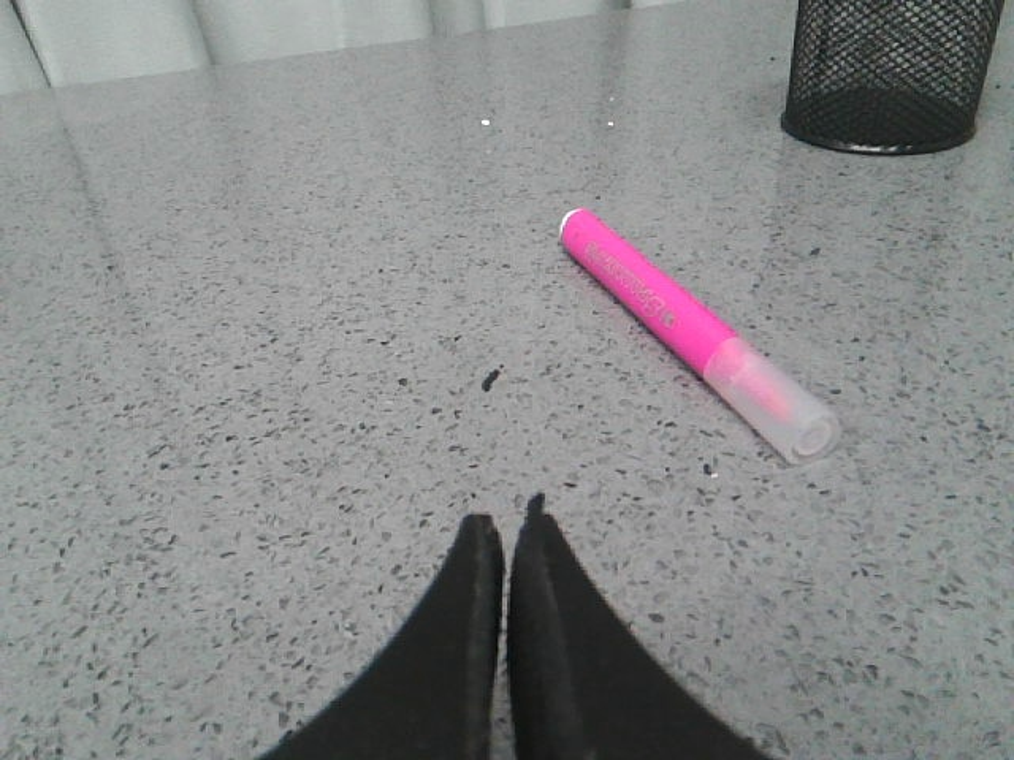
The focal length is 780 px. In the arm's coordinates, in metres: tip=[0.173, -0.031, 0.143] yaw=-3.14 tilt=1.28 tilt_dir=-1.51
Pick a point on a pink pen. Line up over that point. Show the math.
Pink pen: pixel (691, 331)
Going straight down, the gripper lands at: (536, 720)
Error right in the image ≈ 0.047 m
Error up in the image ≈ 0.105 m
Image right, in the arm's axes = (cos(yaw), sin(yaw)) = (cos(-3.14), sin(-3.14)) = (-1.000, -0.002)
Image up, in the arm's axes = (-sin(yaw), cos(yaw)) = (0.002, -1.000)
Move = error right * image right + error up * image up = 0.047 * (-1.000, -0.002) + 0.105 * (0.002, -1.000) = (-0.047, -0.105) m
Target = tip + move = (0.173, -0.031) + (-0.047, -0.105) = (0.126, -0.136) m
Distance to move = sqrt((-0.047)^2 + (-0.105)^2) = 0.115 m
Lined up before the move (within 0.02 m)? 0.115 >= 0.02, so no
